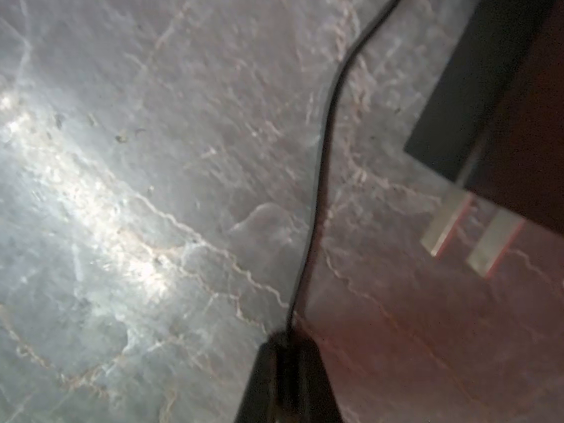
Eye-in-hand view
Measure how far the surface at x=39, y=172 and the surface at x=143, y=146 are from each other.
1.0 inches
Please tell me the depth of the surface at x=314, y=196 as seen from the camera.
3.3 inches
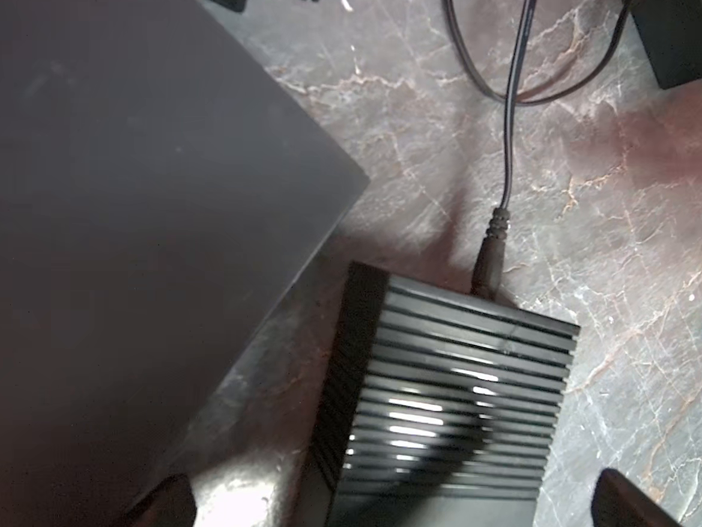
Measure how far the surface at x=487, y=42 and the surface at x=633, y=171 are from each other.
3.2 inches
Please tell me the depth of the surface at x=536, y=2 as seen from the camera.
5.4 inches
